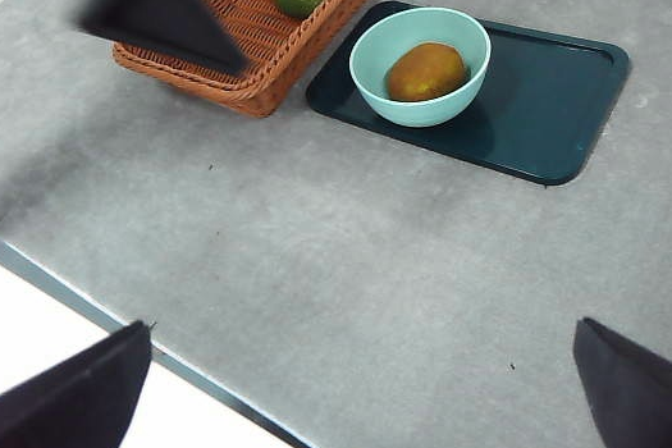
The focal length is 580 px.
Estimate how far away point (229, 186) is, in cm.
52.2
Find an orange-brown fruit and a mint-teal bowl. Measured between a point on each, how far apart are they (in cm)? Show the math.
Orange-brown fruit: pixel (426, 71), depth ≈ 48.9 cm
Mint-teal bowl: pixel (376, 73), depth ≈ 52.6 cm
Gap across the image ≈ 4.2 cm
Depth gap = 52.6 − 48.9 = 3.7 cm
Total distance = √(gap across the image² + depth gap²) = √(4.2² + 3.7²) = 5.6 cm
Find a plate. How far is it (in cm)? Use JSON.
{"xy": [558, 113], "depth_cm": 49.4}
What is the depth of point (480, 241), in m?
0.442
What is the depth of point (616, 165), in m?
0.458
